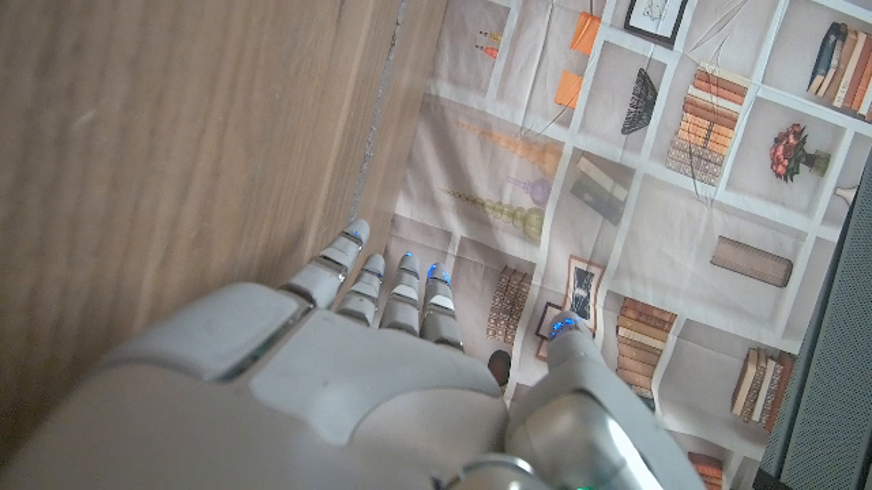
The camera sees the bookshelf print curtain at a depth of 21.8 inches.
